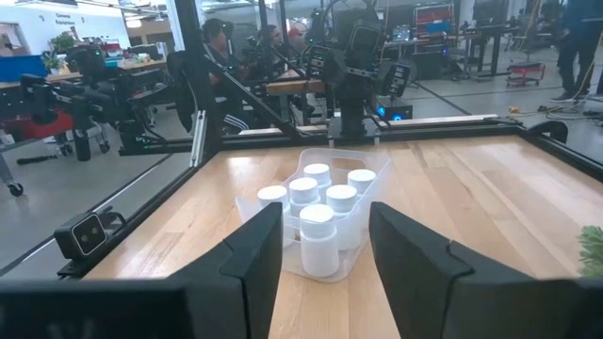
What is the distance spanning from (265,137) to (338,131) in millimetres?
198

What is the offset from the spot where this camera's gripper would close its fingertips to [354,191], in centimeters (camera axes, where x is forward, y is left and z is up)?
(24.8, -5.2, -1.0)

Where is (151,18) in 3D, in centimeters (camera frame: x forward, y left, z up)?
(440.6, 219.5, 217.6)

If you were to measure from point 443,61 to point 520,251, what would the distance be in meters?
5.679

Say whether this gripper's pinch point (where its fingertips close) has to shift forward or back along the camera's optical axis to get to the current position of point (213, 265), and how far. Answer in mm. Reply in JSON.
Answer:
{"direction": "back", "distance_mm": 46}

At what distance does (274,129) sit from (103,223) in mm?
492

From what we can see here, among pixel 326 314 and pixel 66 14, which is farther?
pixel 66 14

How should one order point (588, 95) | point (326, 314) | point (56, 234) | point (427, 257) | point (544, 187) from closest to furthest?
point (427, 257) < point (326, 314) < point (56, 234) < point (544, 187) < point (588, 95)

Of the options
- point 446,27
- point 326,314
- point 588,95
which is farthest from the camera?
point 446,27

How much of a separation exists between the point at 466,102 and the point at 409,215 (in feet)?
14.774

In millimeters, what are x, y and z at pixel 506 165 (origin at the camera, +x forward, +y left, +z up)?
(545, -371, 3)

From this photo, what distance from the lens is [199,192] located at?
578 mm

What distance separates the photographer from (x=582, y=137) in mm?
2880

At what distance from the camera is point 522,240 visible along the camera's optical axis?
35.7 cm

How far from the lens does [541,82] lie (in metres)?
4.774

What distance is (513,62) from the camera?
485.0 centimetres

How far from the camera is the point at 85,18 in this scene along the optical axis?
4.098 m

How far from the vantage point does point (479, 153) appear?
612 millimetres

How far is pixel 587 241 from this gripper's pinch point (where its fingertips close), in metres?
0.218

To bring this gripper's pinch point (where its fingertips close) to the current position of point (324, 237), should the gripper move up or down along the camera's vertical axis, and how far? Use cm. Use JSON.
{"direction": "down", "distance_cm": 5.4}

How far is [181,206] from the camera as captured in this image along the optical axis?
0.532 m

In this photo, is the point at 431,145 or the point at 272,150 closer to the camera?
the point at 431,145

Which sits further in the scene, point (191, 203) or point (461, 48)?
point (461, 48)

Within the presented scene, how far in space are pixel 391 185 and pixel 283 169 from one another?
22.7 cm

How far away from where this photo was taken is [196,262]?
0.210 feet

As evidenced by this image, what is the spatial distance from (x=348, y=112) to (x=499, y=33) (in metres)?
5.510

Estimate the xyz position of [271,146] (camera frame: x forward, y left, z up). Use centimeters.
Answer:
(77.9, 7.5, 5.3)
